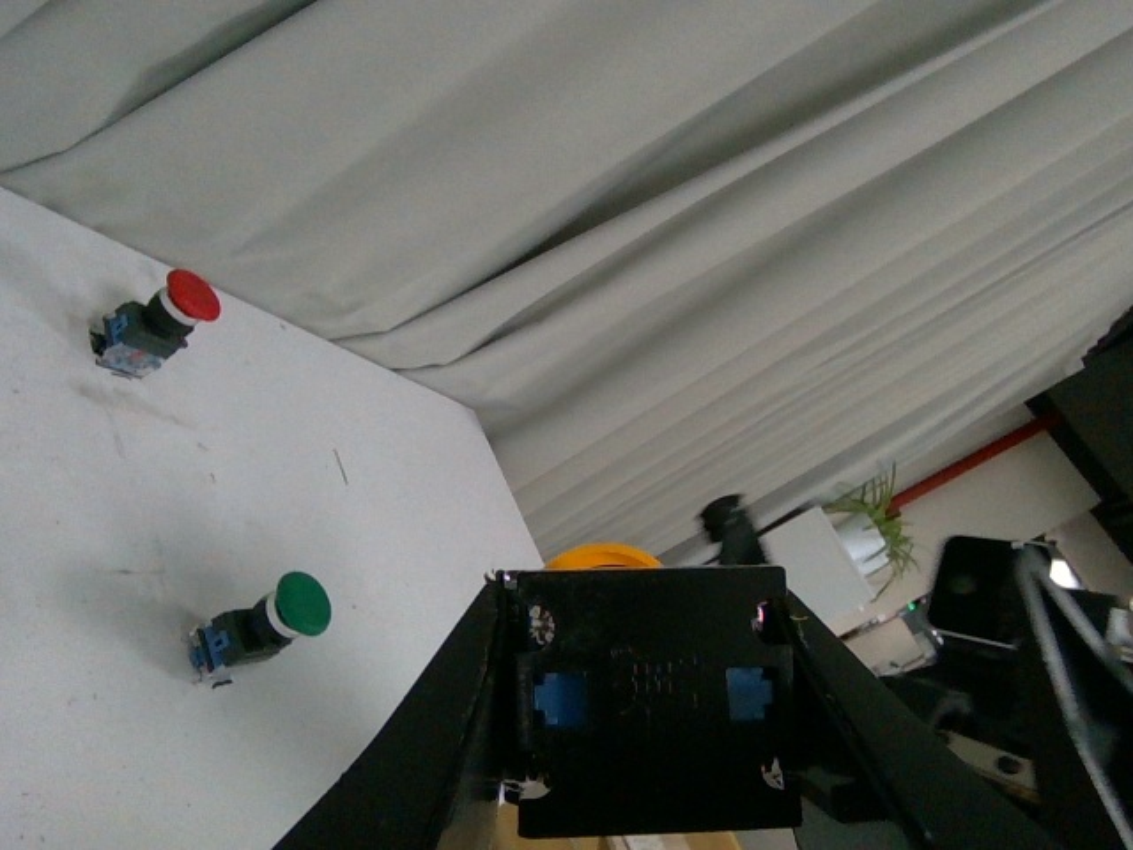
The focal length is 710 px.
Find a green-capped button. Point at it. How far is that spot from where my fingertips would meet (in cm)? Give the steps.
Where the fingertips would meet: at (630, 583), depth ≈ 10.2 cm
Green-capped button: at (301, 597), depth ≈ 39.3 cm
Ahead = object depth - fingertip depth = 39.3 - 10.2 = 29.1 cm
Right of the fingertips ≈ -15.8 cm
Down from the fingertips ≈ 7.0 cm
Straight-line distance = √(ahead² + right² + down²) = √(29.1² + (-15.8)² + 7.0²) = 33.8 cm
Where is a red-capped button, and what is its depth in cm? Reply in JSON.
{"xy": [190, 293], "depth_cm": 44.4}
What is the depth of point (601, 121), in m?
0.58
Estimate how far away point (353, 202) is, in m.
0.56
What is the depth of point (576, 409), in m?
1.06
